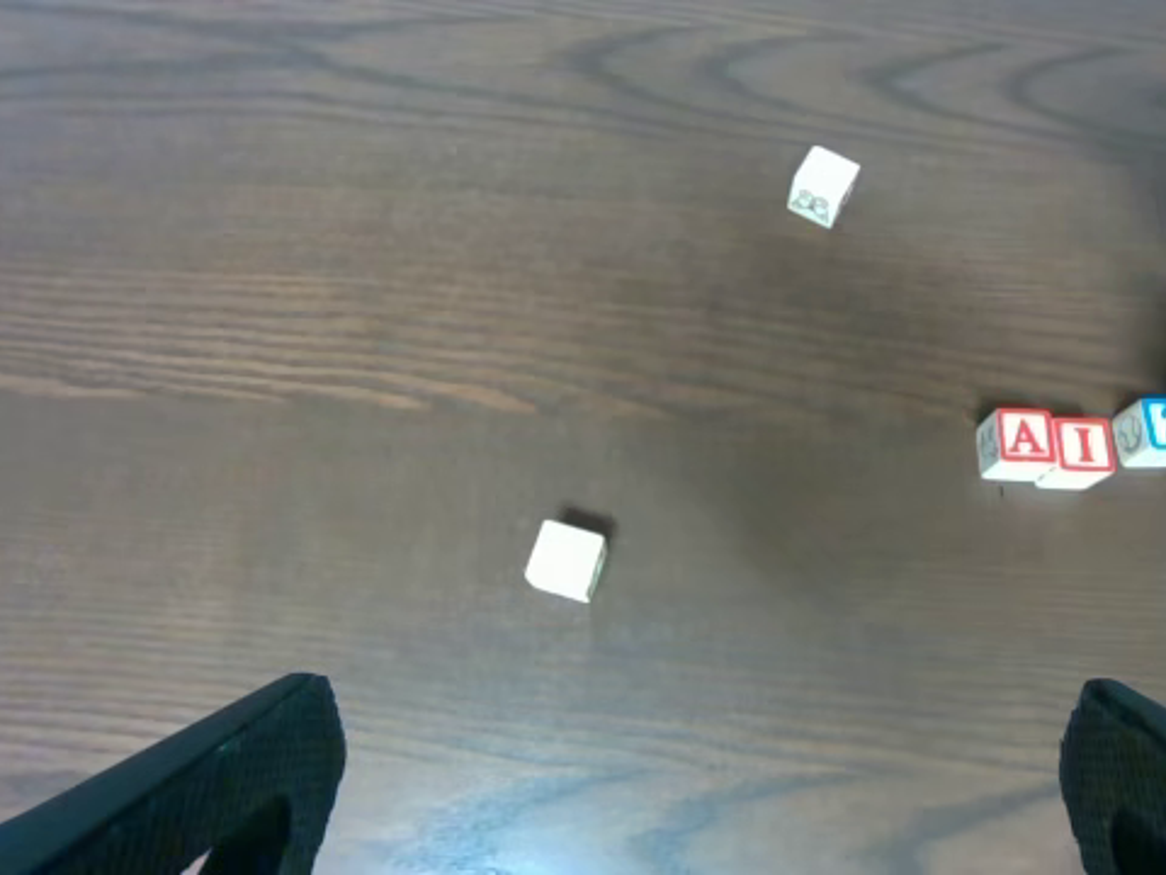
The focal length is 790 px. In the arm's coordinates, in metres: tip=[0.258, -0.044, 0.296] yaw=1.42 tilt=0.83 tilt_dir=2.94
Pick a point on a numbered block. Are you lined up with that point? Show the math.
Numbered block: at (1087, 453)
Where the gripper would land, going straight down: (658, 736)
Error right in the image ~ 0.218 m
Error up in the image ~ 0.138 m
Image right, in the arm's axes = (cos(yaw), sin(yaw)) = (cos(1.42), sin(1.42)) = (0.150, 0.989)
Image up, in the arm's axes = (-sin(yaw), cos(yaw)) = (-0.989, 0.150)
Move = error right * image right + error up * image up = 0.218 * (0.150, 0.989) + 0.138 * (-0.989, 0.150) = (-0.104, 0.236) m
New position = tip + move = (0.258, -0.044) + (-0.104, 0.236) = (0.154, 0.192) m
Distance to move = sqrt((-0.104)**2 + 0.236**2) = 0.258 m
Lined up (within 0.02 m)? 0.258 >= 0.02, so no
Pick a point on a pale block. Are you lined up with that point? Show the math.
Pale block: at (562, 572)
Where the gripper would land, going straight down: (658, 736)
Error right in the image ~ -0.049 m
Error up in the image ~ 0.074 m
Image right, in the arm's axes = (cos(yaw), sin(yaw)) = (cos(1.42), sin(1.42)) = (0.150, 0.989)
Image up, in the arm's axes = (-sin(yaw), cos(yaw)) = (-0.989, 0.150)
Move = error right * image right + error up * image up = -0.049 * (0.150, 0.989) + 0.074 * (-0.989, 0.150) = (-0.081, -0.037) m
New position = tip + move = (0.258, -0.044) + (-0.081, -0.037) = (0.177, -0.081) m
Distance to move = sqrt((-0.081)**2 + (-0.037)**2) = 0.089 m
Lined up (within 0.02 m)? 0.089 >= 0.02, so no
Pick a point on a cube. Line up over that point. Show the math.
Cube: at (1016, 458)
Where the gripper would land, going straight down: (658, 736)
Error right in the image ~ 0.180 m
Error up in the image ~ 0.136 m
Image right, in the arm's axes = (cos(yaw), sin(yaw)) = (cos(1.42), sin(1.42)) = (0.150, 0.989)
Image up, in the arm's axes = (-sin(yaw), cos(yaw)) = (-0.989, 0.150)
Move = error right * image right + error up * image up = 0.180 * (0.150, 0.989) + 0.136 * (-0.989, 0.150) = (-0.108, 0.198) m
New position = tip + move = (0.258, -0.044) + (-0.108, 0.198) = (0.150, 0.154) m
Distance to move = sqrt((-0.108)**2 + 0.198**2) = 0.226 m
Already lined up (within 0.02 m)? 0.226 >= 0.02, so no
